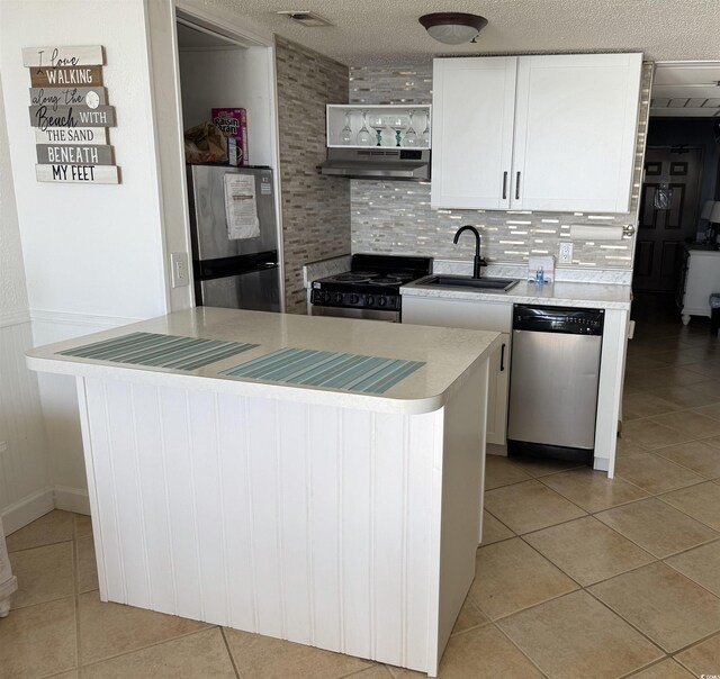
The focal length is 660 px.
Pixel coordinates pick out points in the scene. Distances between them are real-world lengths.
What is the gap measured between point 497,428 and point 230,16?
2385 mm

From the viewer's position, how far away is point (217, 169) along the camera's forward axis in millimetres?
2871

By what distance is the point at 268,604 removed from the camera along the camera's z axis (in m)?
2.13

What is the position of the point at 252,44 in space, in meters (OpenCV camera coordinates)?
(-0.51, -1.39, 3.11)

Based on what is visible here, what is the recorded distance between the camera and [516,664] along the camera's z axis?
2.03 metres

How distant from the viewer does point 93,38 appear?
8.13 ft

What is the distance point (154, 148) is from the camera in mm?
2508

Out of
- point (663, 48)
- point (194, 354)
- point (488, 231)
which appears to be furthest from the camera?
point (488, 231)

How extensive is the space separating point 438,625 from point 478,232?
2.58 m

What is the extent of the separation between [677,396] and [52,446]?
13.3ft

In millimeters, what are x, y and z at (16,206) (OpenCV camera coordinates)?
(-1428, -554, 2736)

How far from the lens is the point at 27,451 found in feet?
9.49

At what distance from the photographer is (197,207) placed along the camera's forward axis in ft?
9.10

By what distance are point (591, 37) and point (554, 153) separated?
0.59 meters

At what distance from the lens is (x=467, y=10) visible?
267cm

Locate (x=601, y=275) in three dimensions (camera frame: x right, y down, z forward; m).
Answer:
(1.39, -0.37, 3.79)

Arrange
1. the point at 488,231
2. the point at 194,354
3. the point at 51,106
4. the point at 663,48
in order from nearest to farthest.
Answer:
1. the point at 194,354
2. the point at 51,106
3. the point at 663,48
4. the point at 488,231

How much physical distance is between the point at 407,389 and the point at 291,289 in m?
2.07

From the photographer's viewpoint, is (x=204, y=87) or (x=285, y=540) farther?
(x=204, y=87)

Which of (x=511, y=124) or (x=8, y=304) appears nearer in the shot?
(x=8, y=304)

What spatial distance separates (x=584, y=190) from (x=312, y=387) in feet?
7.82

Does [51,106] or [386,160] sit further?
[386,160]

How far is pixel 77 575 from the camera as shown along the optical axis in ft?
8.29
